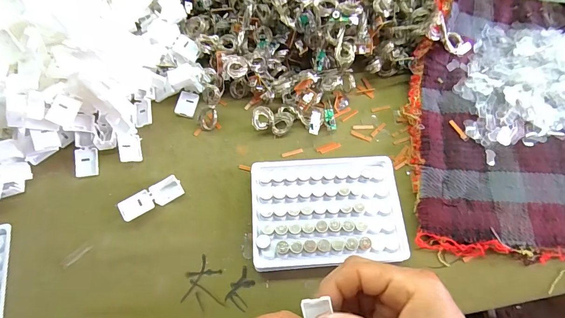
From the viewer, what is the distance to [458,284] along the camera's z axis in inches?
11.01

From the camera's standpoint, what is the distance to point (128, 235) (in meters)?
0.30

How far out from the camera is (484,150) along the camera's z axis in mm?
316

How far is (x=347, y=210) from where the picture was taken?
0.29 meters

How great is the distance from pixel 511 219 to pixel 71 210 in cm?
39.3

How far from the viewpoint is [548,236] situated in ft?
0.93

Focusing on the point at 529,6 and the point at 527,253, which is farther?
the point at 529,6

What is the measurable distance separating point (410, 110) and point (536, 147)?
0.12 metres

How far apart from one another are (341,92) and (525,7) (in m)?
0.24

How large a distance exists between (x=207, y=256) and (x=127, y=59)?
196mm

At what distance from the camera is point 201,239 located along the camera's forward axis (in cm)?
29.7

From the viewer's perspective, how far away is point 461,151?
1.037 ft

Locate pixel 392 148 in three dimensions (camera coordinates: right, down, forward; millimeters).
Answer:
(111, -10, 335)

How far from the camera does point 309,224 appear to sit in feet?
0.93

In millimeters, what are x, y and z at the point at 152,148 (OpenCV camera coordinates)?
(-131, -11, 335)

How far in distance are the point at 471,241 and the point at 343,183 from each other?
0.389 feet

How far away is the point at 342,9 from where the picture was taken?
1.058 feet

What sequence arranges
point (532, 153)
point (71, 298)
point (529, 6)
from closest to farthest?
point (71, 298) < point (532, 153) < point (529, 6)

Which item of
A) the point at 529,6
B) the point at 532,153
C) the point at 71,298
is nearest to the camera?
the point at 71,298

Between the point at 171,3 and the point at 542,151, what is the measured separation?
399 millimetres

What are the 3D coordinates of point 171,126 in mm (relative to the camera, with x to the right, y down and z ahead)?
(-116, -34, 346)

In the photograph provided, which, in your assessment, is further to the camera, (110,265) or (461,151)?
(461,151)

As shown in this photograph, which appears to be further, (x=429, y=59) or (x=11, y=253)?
(x=429, y=59)
